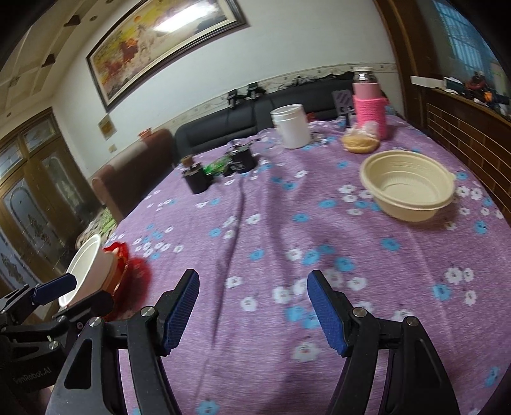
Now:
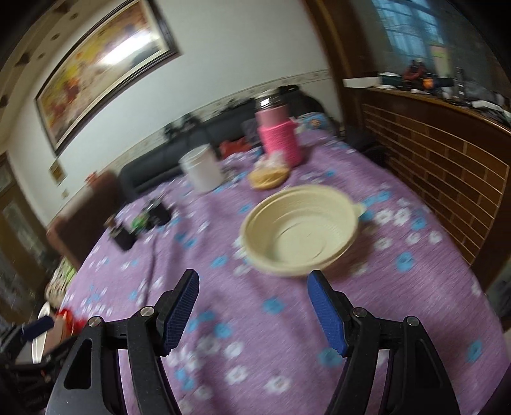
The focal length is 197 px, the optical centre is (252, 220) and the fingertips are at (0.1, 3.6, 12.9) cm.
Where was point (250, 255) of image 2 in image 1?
[376, 193]
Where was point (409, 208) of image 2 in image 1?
[480, 189]
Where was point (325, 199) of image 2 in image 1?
[424, 165]
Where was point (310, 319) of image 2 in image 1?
[423, 257]
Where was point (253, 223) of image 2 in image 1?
[368, 169]
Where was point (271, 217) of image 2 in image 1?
[379, 171]
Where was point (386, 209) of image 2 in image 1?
[464, 186]
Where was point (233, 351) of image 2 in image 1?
[358, 285]
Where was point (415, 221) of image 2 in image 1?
[485, 199]
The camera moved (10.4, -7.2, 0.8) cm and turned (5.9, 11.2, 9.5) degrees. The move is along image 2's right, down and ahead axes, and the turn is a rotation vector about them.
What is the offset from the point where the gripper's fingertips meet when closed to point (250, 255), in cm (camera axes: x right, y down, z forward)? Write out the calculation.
In image 1: (376, 193)
Lens distortion: too large to triangulate
Depth: about 21.9 cm
Right of the camera = (x - centre x) * depth / focal length = (250 - 252) * 21.9 / 197 = -0.2 cm
Down from the camera = (y - centre y) * depth / focal length = (255 - 220) * 21.9 / 197 = 3.9 cm
From the fingertips = (right, down, depth) - fingertips = (-0.2, 3.9, 21.9) - (0.1, 3.6, 12.9) = (-0.3, 0.3, 9.0) cm
Would the fingertips close on that exact spot? no
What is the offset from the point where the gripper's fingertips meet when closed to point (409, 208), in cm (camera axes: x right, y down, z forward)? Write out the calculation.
In image 1: (480, 189)
Lens distortion: too large to triangulate
Depth: about 20.6 cm
Right of the camera: about 21.6 cm
Down from the camera: about -1.6 cm
From the fingertips = (right, down, depth) - fingertips = (21.6, -1.6, 20.6) - (0.1, 3.6, 12.9) = (21.5, -5.2, 7.7) cm
Would the fingertips close on that exact spot? no
